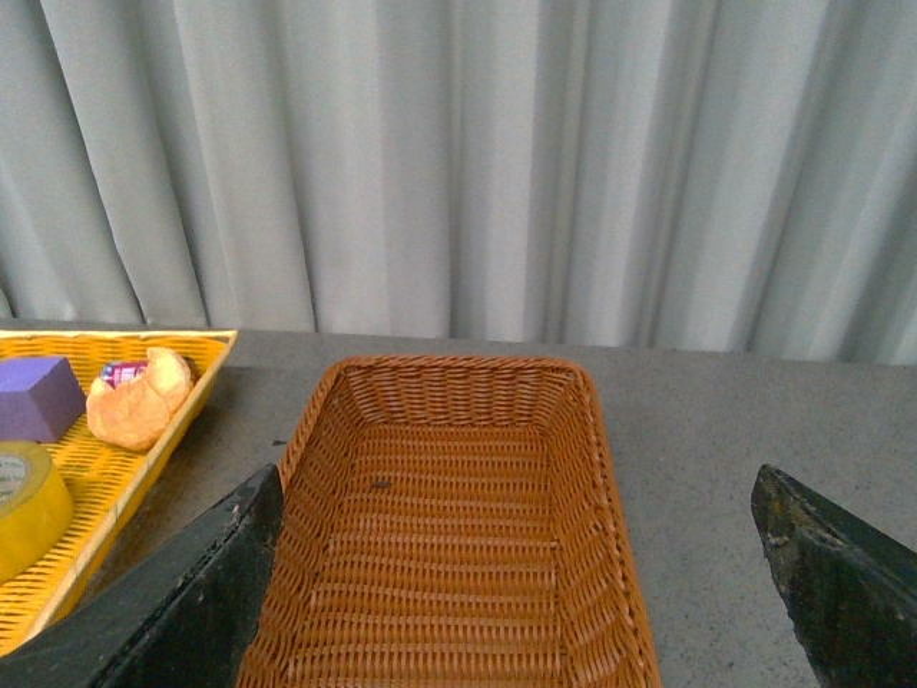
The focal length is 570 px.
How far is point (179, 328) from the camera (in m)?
0.73
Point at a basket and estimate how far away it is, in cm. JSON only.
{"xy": [453, 551], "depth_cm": 41.4}
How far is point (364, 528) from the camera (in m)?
0.43
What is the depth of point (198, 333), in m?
0.59
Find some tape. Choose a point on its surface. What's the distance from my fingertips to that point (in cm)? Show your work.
Where the fingertips would meet: pixel (503, 479), depth ~ 10.0 cm
Tape: pixel (36, 505), depth ~ 41.1 cm
Forward = object depth - fingertip depth = 41.1 - 10.0 = 31.1 cm
Right of the fingertips ~ -31.5 cm
Down from the fingertips ~ 9.0 cm
Distance = sqrt(forward**2 + right**2 + down**2) = sqrt(31.1**2 + (-31.5)**2 + 9.0**2) = 45.2 cm
